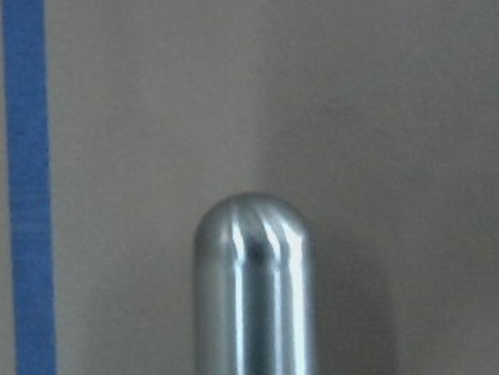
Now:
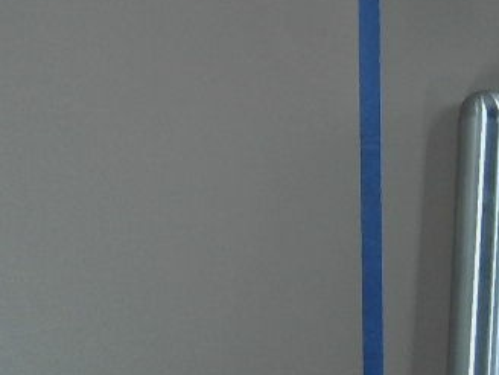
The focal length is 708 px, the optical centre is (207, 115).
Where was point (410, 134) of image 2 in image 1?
[105, 196]
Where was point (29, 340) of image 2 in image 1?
out of view
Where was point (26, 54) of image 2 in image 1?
out of view
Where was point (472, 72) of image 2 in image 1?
[224, 76]
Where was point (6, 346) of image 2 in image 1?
out of view
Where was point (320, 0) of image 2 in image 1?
out of view
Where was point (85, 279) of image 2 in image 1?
out of view
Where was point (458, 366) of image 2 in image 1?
out of view
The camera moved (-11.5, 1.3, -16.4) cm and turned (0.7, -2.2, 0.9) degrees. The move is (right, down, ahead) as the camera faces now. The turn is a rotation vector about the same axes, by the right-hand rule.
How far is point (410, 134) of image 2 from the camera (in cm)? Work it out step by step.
Same point in image 1: (105, 196)
Lens distortion: small
With the camera's turn undone = (105, 196) rotated by (-0.7, 2.2, -0.9) degrees = (134, 206)
Shift in x = 134 - 410 = -276 px
Pixels from centre = 134 - 207 = -73 px
Depth = (focal length · move right - pixels from centre · move ahead) / shift = (708 · (-11.5) - (-73) · (-16.4)) / (-276) = (-8142 - 1197.2) / (-276) = -9339.2 / (-276) = 33.8 cm
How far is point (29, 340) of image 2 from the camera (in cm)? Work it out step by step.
Same point in image 1: out of view, so can't triangulate
Depth by eye ≈ 34.8 cm
